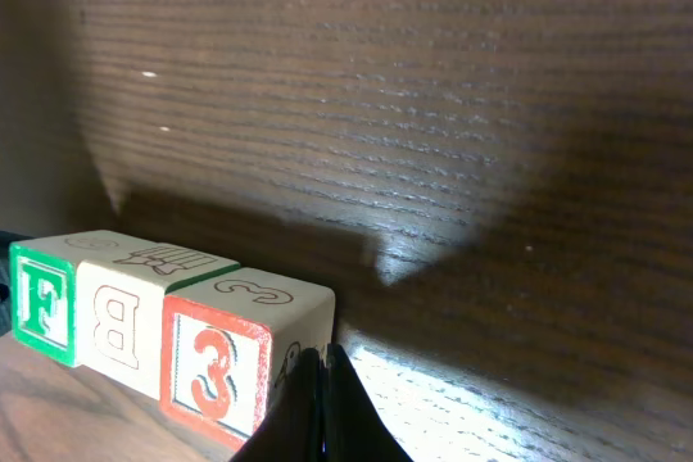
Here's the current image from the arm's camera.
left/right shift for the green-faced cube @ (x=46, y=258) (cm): left by 7
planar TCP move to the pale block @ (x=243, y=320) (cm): left by 1 and up by 2
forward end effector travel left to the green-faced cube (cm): 3
